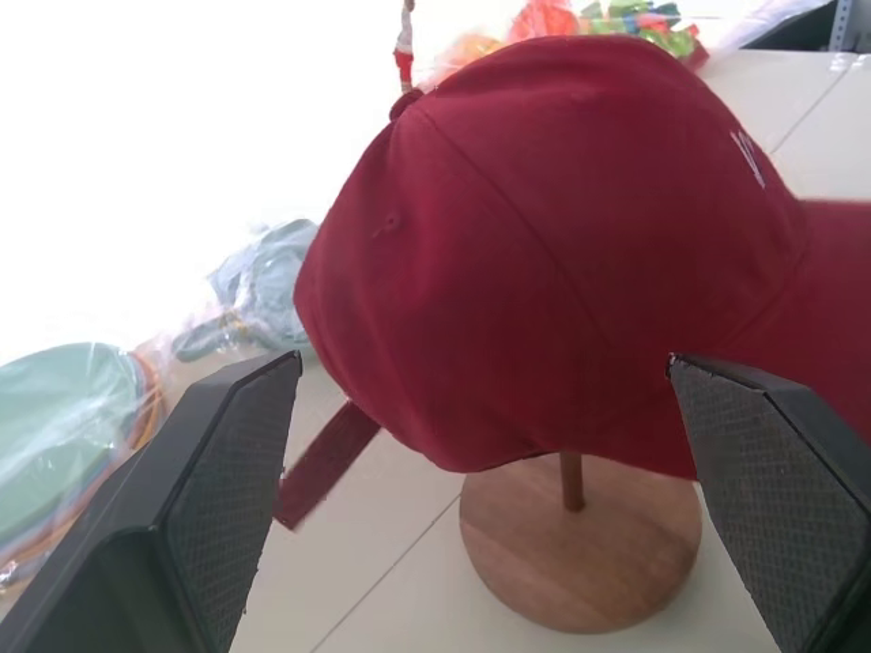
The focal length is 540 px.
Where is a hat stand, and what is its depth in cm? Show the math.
Position in the image: (580, 547)
Opposite edges: (459, 521), (693, 567)
Span in the image = √((693 − 459)² + (567 − 521)²) = 238 px
True span ≈ 12.8 cm
Depth = focal length × true span ÷ span in the image = 540 × 12.8 ÷ 238 = 29.0 cm
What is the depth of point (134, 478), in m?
0.06
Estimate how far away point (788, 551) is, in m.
0.07
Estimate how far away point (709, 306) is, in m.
0.12
